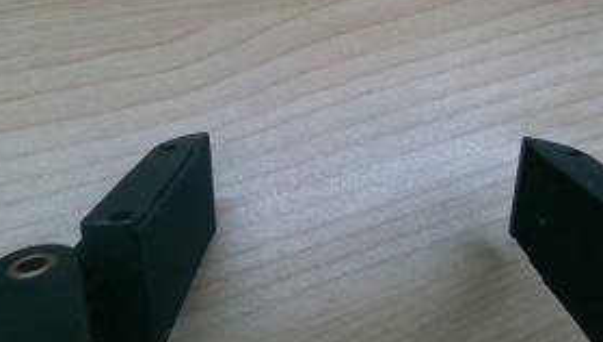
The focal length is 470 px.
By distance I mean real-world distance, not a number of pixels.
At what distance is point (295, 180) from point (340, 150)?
14 millimetres

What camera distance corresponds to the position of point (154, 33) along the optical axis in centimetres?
13.5

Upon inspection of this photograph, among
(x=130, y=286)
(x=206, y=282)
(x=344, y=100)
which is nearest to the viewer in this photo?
(x=130, y=286)

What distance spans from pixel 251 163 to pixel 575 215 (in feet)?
0.237

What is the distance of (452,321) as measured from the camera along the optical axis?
0.103 m

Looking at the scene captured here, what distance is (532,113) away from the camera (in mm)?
128

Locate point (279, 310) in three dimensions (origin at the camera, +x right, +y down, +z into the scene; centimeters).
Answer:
(-0.5, 3.0, 10.3)

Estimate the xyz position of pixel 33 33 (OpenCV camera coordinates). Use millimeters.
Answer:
(-76, -39, 133)

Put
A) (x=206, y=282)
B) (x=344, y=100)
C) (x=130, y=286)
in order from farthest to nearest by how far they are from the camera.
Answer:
(x=344, y=100)
(x=206, y=282)
(x=130, y=286)

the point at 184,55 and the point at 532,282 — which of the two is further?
the point at 184,55

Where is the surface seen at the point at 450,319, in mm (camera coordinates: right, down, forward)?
(33, 32, 104)

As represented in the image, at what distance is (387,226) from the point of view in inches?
4.42

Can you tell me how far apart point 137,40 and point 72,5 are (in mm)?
24

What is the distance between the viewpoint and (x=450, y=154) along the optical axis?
0.398 ft

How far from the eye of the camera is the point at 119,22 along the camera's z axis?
0.136 meters

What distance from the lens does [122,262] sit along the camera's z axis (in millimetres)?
66

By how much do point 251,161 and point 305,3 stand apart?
0.057 meters

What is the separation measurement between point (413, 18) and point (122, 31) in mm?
87

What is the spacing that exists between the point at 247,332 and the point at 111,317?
3.8 centimetres

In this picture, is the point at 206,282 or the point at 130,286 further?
the point at 206,282

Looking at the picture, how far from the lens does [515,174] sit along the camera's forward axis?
0.391ft

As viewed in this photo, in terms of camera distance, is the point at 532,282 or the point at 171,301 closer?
the point at 171,301

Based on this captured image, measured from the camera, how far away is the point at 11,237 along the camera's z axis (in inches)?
4.25
